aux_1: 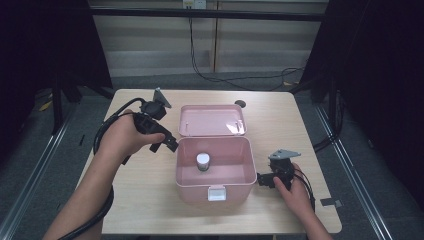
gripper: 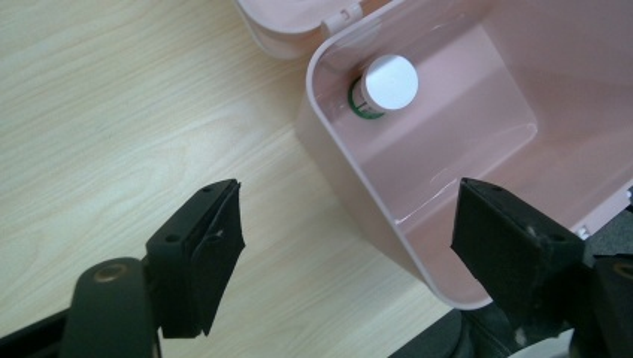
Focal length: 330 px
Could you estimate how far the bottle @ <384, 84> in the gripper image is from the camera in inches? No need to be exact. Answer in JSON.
{"result_in": 9}
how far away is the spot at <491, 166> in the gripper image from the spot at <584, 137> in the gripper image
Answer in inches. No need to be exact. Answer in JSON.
{"result_in": 3}
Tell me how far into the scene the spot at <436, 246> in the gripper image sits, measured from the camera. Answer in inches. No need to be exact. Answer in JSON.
{"result_in": 10}
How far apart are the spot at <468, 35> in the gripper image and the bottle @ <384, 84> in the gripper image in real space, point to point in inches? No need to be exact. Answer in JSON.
{"result_in": 5}
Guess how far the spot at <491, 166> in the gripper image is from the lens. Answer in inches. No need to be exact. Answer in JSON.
{"result_in": 12}
